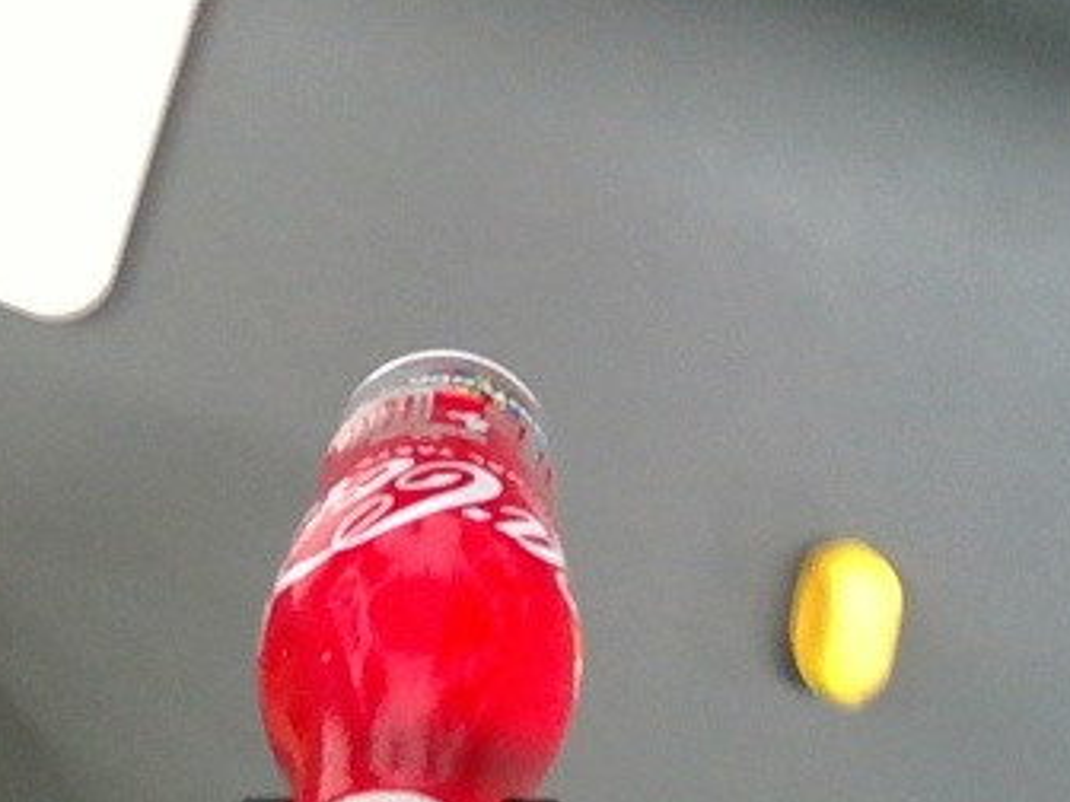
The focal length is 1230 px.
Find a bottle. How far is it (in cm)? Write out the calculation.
Position in the image: (418, 654)
Opposite edges: (269, 734), (559, 741)
Apparent size = √((559 - 269)² + (741 - 734)²) = 290 px
Physical size ≈ 4.1 cm
Distance = focal length × physical size / apparent size = 1230 × 4.1 / 290 = 17.4 cm
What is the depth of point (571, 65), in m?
0.625
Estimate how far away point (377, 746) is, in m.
0.152
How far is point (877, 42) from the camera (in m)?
0.619
